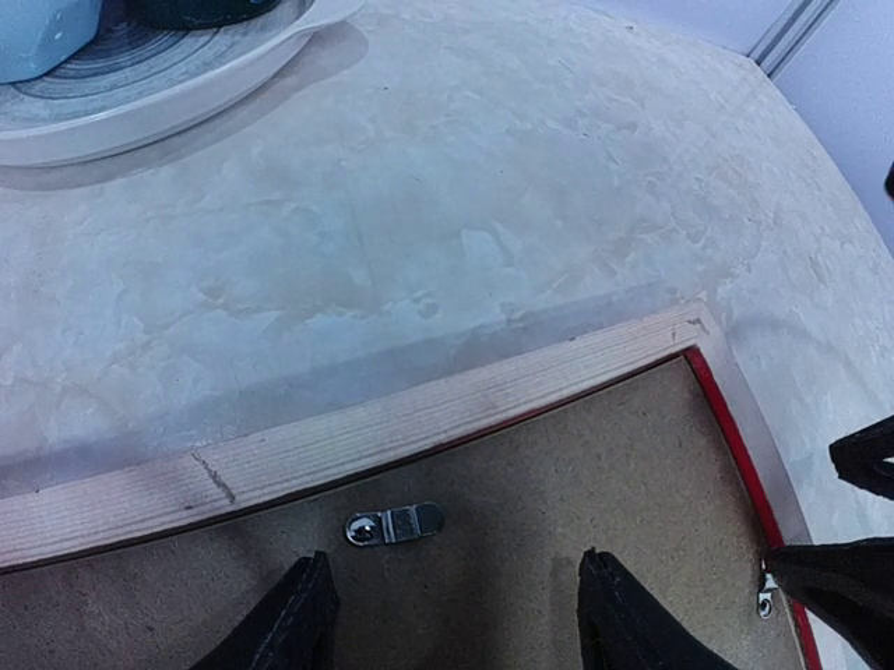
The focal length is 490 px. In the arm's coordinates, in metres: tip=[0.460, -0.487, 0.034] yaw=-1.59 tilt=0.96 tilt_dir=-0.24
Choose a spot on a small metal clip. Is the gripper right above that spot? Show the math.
Small metal clip: pixel (401, 524)
Spot straight below the gripper: (430, 579)
Gap right in the image ≈ -0.008 m
Gap up in the image ≈ 0.014 m
Image right, in the arm's axes = (cos(yaw), sin(yaw)) = (cos(-1.59), sin(-1.59)) = (-0.019, -1.000)
Image up, in the arm's axes = (-sin(yaw), cos(yaw)) = (1.000, -0.019)
Move = gap right × image right + gap up × image up = -0.008 × (-0.019, -1.000) + 0.014 × (1.000, -0.019) = (0.014, 0.008) m
New position = tip + move = (0.460, -0.487) + (0.014, 0.008) = (0.474, -0.479) m
Distance to move = √(0.014² + 0.008²) = 0.016 m
Lined up (within 0.02 m)? 0.016 < 0.02, so yes
